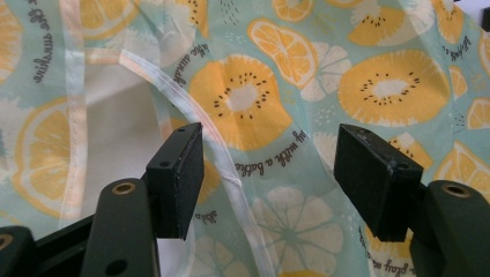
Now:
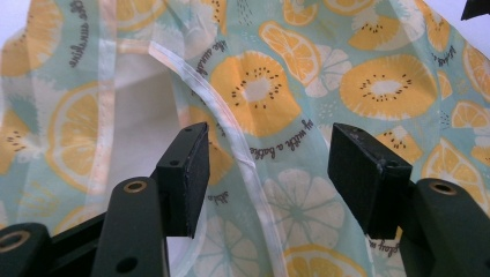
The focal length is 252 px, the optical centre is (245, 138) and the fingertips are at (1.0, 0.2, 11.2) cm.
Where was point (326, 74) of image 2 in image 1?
[323, 75]
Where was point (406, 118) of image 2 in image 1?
[413, 123]
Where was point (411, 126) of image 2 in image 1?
[420, 132]
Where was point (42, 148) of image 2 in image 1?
[9, 171]
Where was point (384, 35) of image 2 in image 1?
[387, 28]
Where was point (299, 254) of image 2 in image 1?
out of view
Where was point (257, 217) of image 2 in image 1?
[246, 240]
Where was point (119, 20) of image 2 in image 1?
[87, 28]
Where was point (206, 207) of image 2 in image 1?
[194, 225]
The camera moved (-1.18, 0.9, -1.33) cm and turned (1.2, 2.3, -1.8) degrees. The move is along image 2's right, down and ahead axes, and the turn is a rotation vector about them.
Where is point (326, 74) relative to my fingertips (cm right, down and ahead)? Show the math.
In image 1: (323, 75)
Lens distortion: small
Without the rotation = (323, 75) rotated by (-1.2, -2.3, 1.8) degrees = (314, 84)
Parallax in x = 314 - 326 = -12 px
Pixels from centre = 314 - 245 = 69 px
Depth = (focal length * move right - pixels from centre * move ahead) / parallax = (252 * (-1.18) - 69 * (-1.33)) / (-12) = (-297.36 - (-91.77)) / (-12) = -205.59 / (-12) = 17.1 cm
Right of the camera = (x - centre x) * depth / focal length = (326 - 245) * 17.1 / 252 = 5.5 cm
Down from the camera = (y - centre y) * depth / focal length = (74 - 138) * 17.1 / 252 = -4.3 cm
From the fingertips = (right, down, depth) - fingertips = (5.5, -4.3, 17.1) - (1.0, 0.2, 11.2) = (4.5, -4.5, 5.9) cm
Between the fingers? no
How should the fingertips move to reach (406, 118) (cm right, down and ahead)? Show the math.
In image 1: (413, 123)
Lens distortion: small
Without the rotation = (413, 123) rotated by (-1.2, -2.3, 1.8) degrees = (399, 134)
Parallax in y = 134 - 118 = 16 px
Pixels from centre = 134 - 138 = -4 px
Depth = (focal length * move down - pixels from centre * move ahead) / parallax = (252 * 0.9 - (-4) * (-1.33)) / 16 = (226.8 - 5.32) / 16 = 221.48 / 16 = 13.8 cm
Right of the camera = (x - centre x) * depth / focal length = (406 - 245) * 13.8 / 252 = 8.8 cm
Down from the camera = (y - centre y) * depth / focal length = (118 - 138) * 13.8 / 252 = -1.1 cm
From the fingertips = (right, down, depth) - fingertips = (8.8, -1.1, 13.8) - (1.0, 0.2, 11.2) = (7.8, -1.3, 2.6) cm
Between the fingers? no
